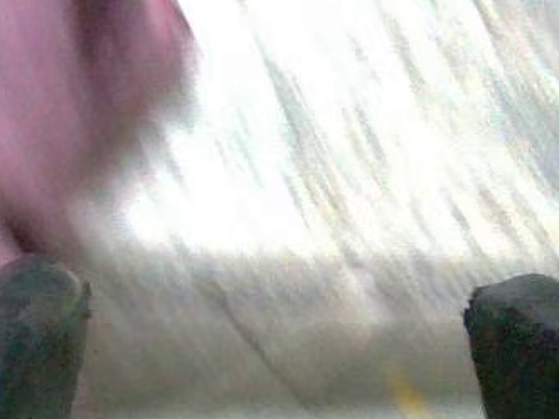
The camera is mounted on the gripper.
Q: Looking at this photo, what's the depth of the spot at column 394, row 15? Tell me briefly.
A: I'd say 358 millimeters.
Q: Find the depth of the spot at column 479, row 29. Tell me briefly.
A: It's about 377 millimeters away.
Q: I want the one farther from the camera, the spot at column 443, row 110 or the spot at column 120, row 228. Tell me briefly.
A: Looks like the spot at column 443, row 110.
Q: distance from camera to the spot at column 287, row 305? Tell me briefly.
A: I'd estimate 234 millimeters.
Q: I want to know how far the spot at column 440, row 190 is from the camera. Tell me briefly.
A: I'd estimate 278 millimeters.
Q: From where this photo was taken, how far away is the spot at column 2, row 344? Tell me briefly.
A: It's 67 millimeters away.
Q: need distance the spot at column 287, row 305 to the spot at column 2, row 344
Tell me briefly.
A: About 170 millimeters, straight-line.
